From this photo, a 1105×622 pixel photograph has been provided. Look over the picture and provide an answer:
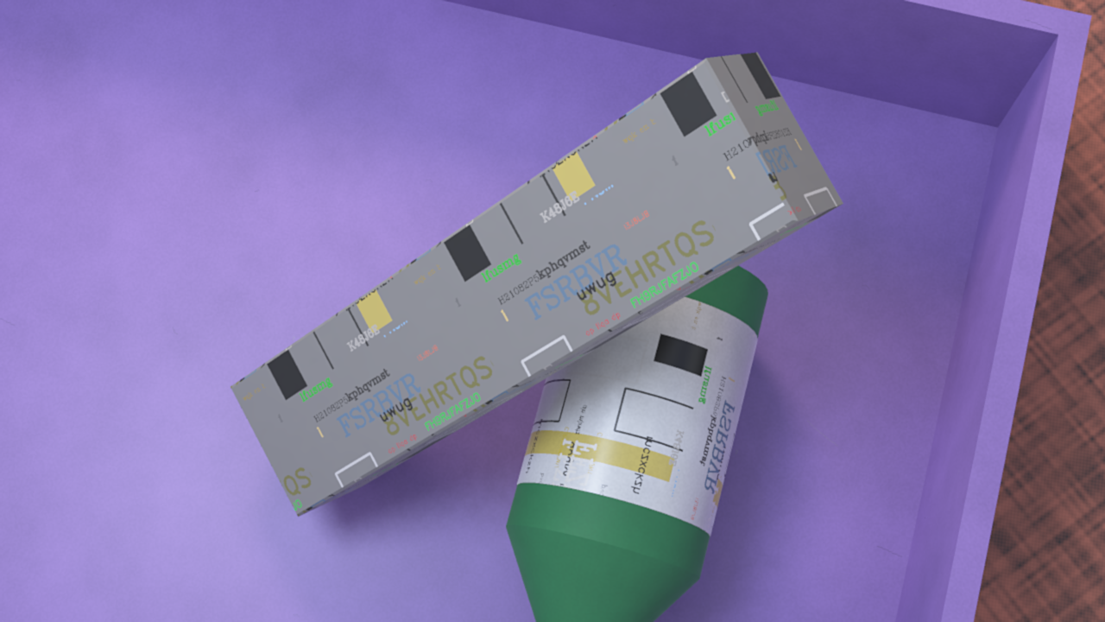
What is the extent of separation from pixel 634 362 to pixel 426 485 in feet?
0.305

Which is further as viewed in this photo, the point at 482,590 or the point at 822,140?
the point at 822,140

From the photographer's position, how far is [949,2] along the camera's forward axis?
0.442 m

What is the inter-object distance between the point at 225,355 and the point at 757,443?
17.7cm

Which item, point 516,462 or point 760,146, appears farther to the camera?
point 516,462

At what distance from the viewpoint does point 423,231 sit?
1.660 feet

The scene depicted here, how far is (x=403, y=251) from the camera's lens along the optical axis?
50.5cm

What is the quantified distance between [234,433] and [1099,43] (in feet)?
1.055

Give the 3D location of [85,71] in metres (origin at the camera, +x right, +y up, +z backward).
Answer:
(-0.163, 0.084, -0.527)

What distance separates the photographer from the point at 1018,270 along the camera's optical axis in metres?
0.420

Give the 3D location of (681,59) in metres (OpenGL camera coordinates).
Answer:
(0.045, 0.087, -0.519)

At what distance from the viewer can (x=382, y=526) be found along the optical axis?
481 mm

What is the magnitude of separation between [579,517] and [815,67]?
0.588 feet

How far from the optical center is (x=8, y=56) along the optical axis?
0.529m

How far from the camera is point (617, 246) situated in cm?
38.3

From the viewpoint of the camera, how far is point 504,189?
509 millimetres

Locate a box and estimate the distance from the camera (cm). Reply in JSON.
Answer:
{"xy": [540, 279], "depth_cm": 39.6}

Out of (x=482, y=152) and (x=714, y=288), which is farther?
(x=482, y=152)
